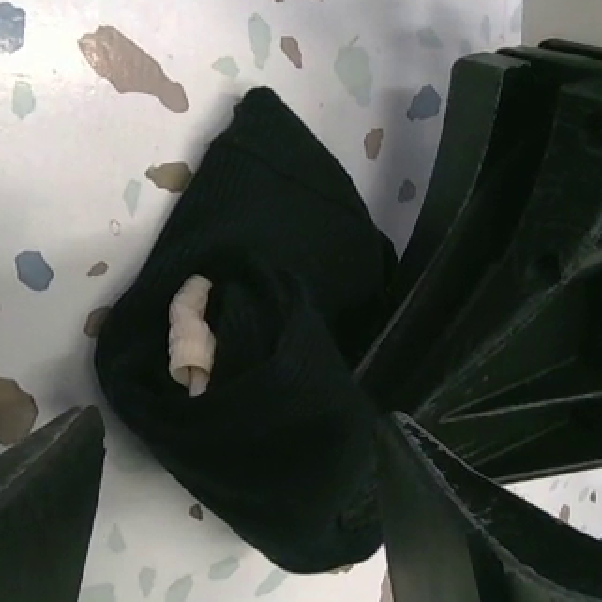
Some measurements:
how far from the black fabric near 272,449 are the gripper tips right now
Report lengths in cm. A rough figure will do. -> About 2 centimetres.
